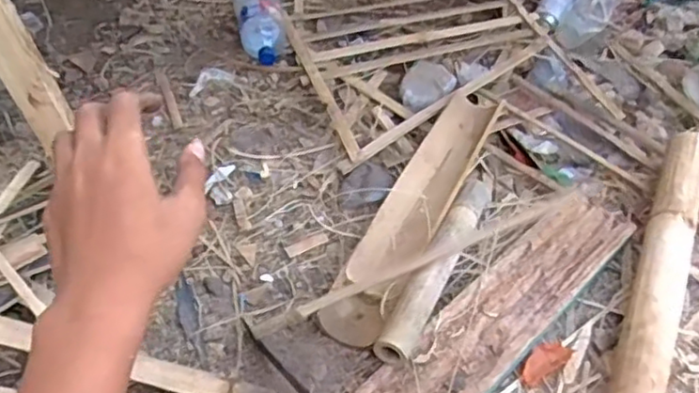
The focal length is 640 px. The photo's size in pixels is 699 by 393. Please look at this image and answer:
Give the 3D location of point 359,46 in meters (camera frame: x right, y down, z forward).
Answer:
(0.020, -0.299, 1.283)

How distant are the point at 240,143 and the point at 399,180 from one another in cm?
29.2

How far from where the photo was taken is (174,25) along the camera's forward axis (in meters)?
1.312

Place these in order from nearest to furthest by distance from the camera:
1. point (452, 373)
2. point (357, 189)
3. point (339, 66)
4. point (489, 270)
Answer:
point (452, 373) → point (489, 270) → point (357, 189) → point (339, 66)

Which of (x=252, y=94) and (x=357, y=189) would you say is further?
(x=252, y=94)

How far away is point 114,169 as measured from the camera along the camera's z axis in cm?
36.1

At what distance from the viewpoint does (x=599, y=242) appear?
928 millimetres

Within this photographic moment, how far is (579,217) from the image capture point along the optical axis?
95.5cm

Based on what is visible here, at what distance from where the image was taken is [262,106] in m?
1.179

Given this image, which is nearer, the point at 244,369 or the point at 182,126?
the point at 244,369

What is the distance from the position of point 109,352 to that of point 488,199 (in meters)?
0.768

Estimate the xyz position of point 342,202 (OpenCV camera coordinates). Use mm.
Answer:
(-11, 10, 1009)

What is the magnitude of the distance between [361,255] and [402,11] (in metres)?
0.689

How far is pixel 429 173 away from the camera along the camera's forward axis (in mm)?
1018

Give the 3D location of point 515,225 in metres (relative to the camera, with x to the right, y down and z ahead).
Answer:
(0.254, 0.044, 0.985)

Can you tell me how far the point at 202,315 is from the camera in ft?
2.884

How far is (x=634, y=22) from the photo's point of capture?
54.28 inches

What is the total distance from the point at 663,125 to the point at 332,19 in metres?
0.683

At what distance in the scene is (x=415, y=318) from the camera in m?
0.801

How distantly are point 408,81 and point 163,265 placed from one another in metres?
0.899

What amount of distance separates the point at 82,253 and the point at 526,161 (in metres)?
0.856

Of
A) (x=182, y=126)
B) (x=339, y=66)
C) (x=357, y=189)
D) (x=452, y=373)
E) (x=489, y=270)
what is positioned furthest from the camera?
(x=339, y=66)
